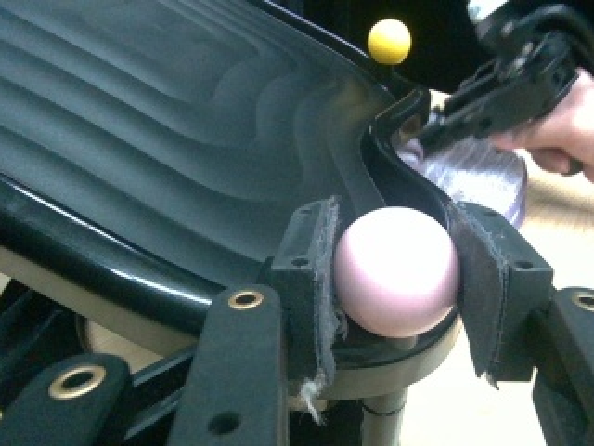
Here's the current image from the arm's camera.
- How broad is the pink ball?
- 3 cm
- Checking: how far is the pink ball from my camera right now?
A: 9 cm B: 5 cm C: 18 cm D: 34 cm
- A
